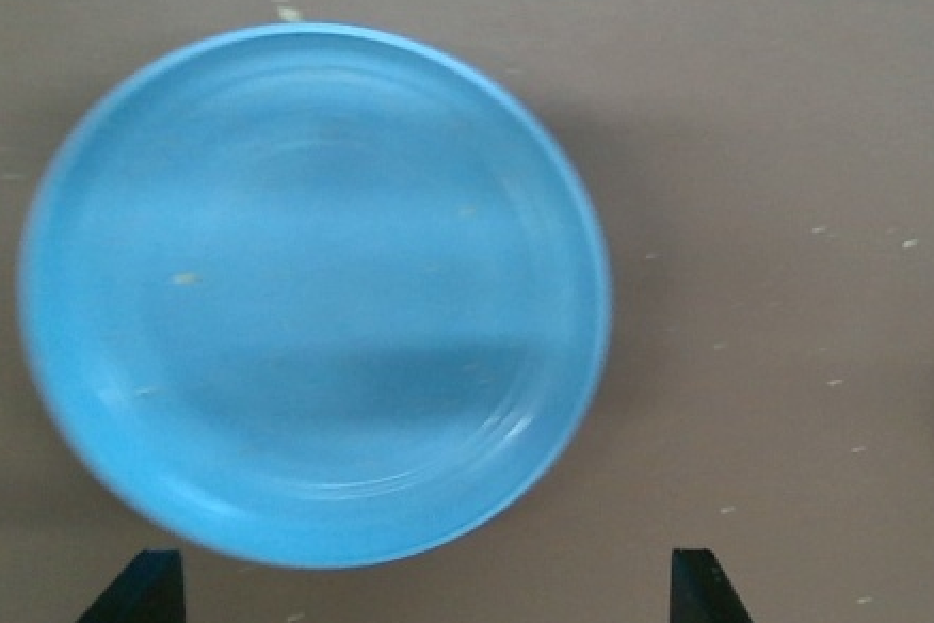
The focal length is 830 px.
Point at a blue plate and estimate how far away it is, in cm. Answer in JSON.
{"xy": [314, 295], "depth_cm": 30.3}
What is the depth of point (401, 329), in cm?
30.9
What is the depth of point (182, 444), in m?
0.310
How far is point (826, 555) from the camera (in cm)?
36.7
